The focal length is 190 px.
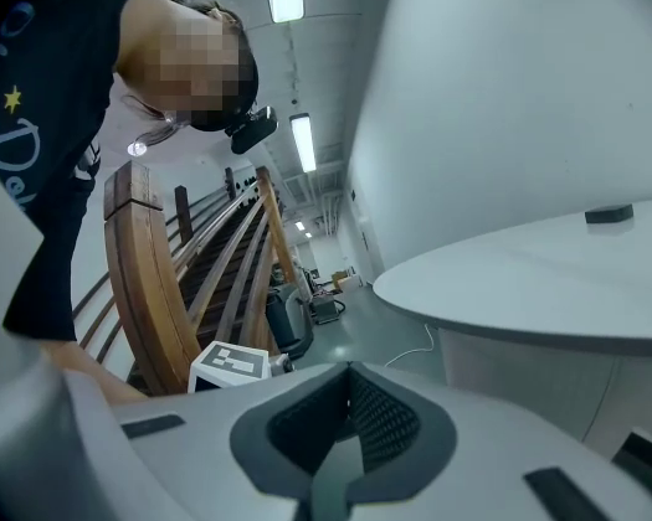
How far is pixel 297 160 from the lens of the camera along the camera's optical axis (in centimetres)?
311.9

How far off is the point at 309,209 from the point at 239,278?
3.92 metres

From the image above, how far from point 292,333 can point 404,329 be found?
1098 mm

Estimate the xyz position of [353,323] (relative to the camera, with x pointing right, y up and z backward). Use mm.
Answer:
(339, -800, -2295)

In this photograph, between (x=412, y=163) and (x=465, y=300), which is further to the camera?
(x=412, y=163)

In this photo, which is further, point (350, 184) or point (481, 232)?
point (350, 184)

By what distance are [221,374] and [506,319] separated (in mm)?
206

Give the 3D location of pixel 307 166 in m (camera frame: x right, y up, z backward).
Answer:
(-0.308, 1.443, -2.769)

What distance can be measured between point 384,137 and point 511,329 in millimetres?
1769

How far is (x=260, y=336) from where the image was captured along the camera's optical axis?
1.34 m

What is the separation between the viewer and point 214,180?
4.55m

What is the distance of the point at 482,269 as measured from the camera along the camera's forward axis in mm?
164

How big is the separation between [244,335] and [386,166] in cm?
178.2

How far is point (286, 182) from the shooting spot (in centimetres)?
346.3

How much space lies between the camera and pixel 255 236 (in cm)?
172.7

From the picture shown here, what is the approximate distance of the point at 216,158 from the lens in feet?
16.78

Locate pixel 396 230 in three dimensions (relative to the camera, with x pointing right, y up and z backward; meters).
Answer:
(0.726, 0.322, -1.846)

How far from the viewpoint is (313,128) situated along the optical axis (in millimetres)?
2337

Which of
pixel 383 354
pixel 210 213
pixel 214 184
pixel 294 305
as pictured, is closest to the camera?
pixel 383 354

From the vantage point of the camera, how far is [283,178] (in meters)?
3.34

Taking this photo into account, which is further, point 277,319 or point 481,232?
point 277,319

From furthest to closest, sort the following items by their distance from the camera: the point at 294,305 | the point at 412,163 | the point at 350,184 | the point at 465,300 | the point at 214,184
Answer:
the point at 214,184 > the point at 350,184 > the point at 294,305 > the point at 412,163 > the point at 465,300

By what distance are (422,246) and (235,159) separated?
6.42m
